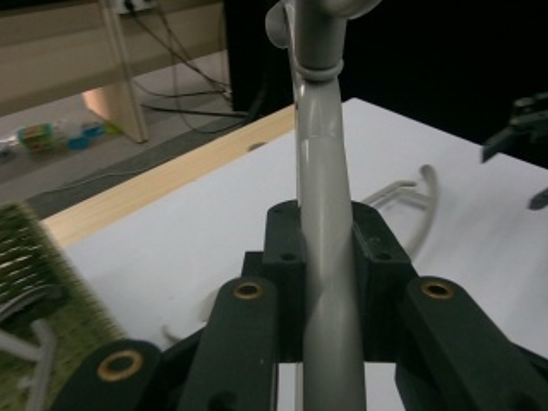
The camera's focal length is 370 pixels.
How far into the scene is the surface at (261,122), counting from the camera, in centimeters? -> 70.7 centimeters
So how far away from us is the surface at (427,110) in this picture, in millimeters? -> 1147 millimeters
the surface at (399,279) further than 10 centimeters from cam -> no
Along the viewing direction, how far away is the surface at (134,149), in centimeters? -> 179.0 centimeters
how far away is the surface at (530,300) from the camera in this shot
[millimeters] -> 382 millimeters
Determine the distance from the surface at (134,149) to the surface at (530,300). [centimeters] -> 172.9 centimeters
